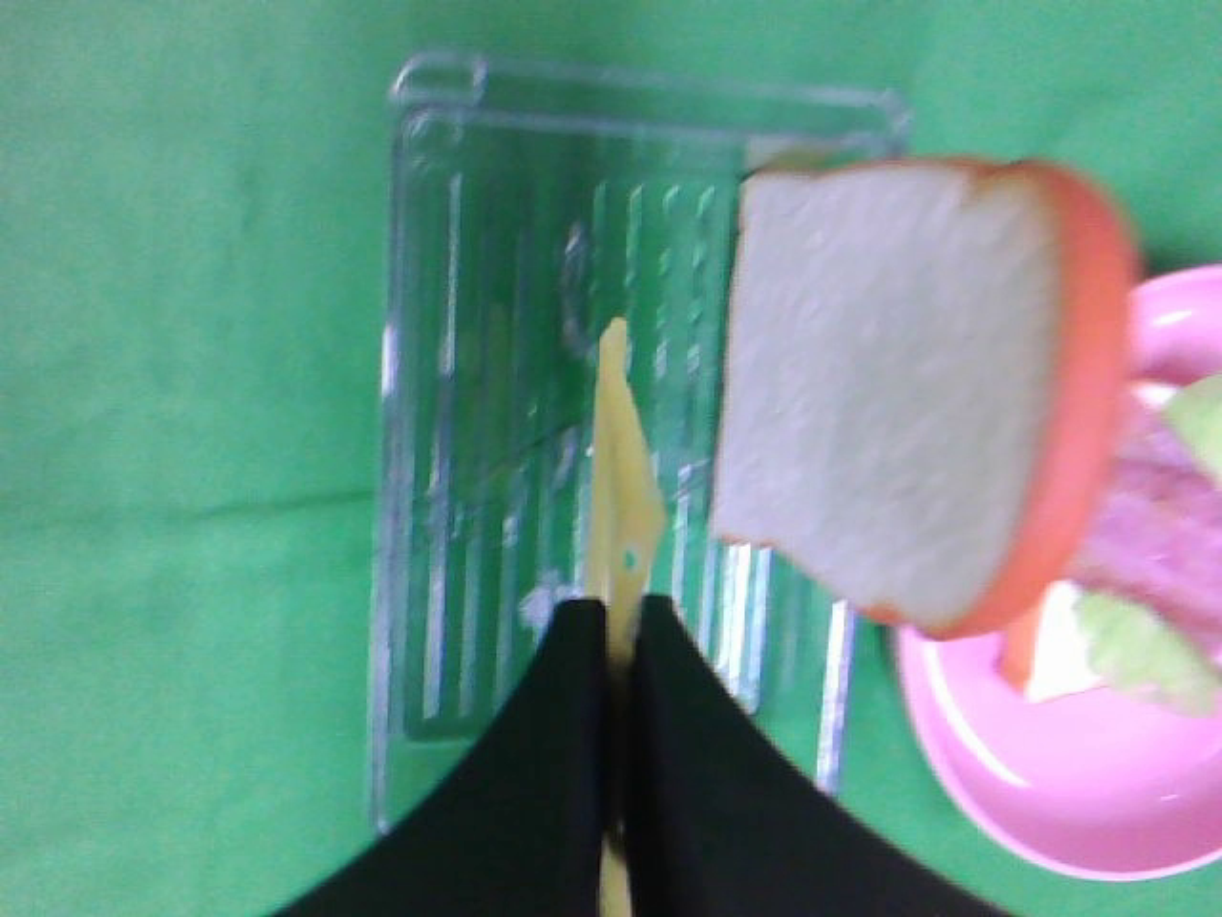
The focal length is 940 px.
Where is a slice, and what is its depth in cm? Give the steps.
Position in the image: (927, 348)
Opposite edges: (903, 620), (944, 162)
Size in the image = √((944 − 903)² + (620 − 162)²) = 460 px
True size ≈ 10.0 cm
Distance from the camera = focal length × true size / size in the image = 940 × 10.0 / 460 = 20.4 cm
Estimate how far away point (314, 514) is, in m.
0.281
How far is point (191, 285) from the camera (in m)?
0.263
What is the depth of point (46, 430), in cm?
26.2
